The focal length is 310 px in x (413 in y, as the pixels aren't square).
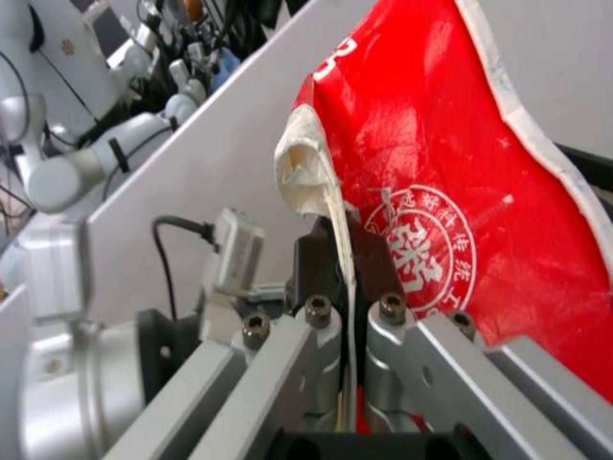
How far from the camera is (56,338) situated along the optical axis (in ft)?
0.618

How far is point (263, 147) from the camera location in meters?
0.699

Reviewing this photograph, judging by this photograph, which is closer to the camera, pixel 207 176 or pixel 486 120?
pixel 486 120

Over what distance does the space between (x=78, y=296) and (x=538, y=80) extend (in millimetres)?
743

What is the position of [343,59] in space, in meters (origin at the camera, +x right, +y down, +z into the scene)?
(0.017, -0.058, 0.141)

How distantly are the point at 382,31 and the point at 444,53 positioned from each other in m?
0.029

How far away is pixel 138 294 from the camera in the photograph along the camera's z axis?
68.4 centimetres

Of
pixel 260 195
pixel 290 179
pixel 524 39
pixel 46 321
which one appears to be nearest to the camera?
pixel 290 179

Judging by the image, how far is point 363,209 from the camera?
0.144m

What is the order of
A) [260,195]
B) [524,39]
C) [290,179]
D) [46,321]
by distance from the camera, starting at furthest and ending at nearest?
[260,195] > [524,39] > [46,321] > [290,179]

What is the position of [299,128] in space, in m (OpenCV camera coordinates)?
(-0.003, -0.028, 0.115)

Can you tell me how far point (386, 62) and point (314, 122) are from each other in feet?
0.164

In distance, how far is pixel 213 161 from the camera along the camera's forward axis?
66.3cm

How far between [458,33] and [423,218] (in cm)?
6.3

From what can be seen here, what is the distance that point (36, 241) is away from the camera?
18.2 cm

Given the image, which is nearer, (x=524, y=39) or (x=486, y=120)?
(x=486, y=120)

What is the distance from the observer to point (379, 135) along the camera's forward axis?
5.68 inches

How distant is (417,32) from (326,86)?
0.149 ft

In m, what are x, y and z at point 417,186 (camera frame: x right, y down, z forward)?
(0.050, -0.014, 0.138)

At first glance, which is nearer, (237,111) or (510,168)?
(510,168)

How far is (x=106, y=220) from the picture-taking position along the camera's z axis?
611 mm

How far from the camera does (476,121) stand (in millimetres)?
135

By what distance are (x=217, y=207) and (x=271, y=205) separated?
0.130 metres
